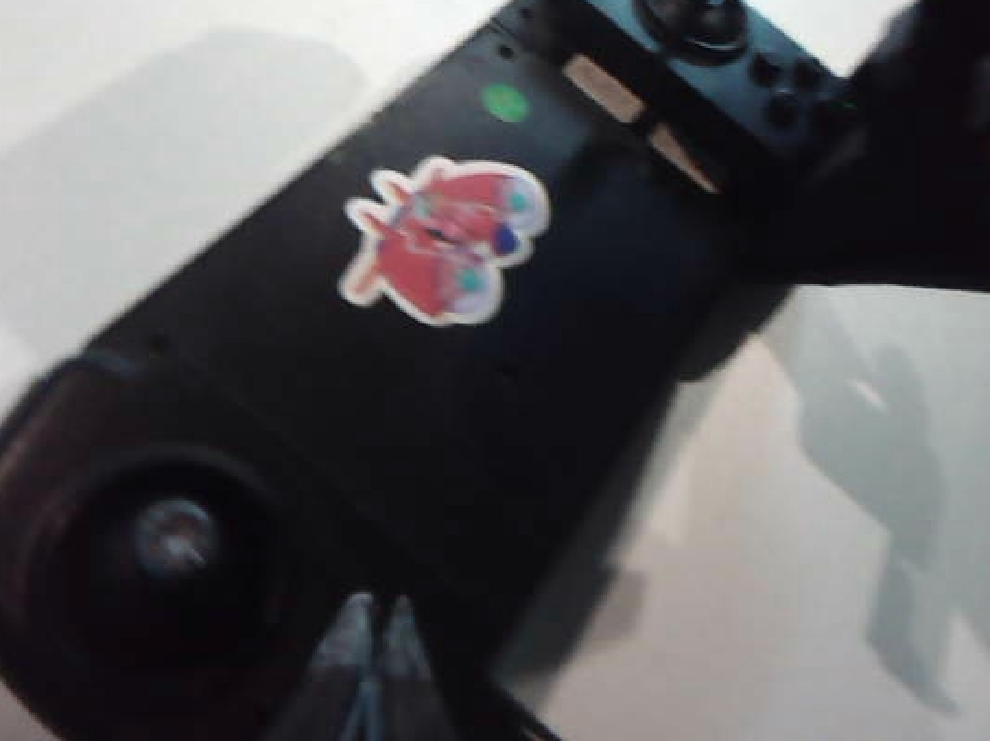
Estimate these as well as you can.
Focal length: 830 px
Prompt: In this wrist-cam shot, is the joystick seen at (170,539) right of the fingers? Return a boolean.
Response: False

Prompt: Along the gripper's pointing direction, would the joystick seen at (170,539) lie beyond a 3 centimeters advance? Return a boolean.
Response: False

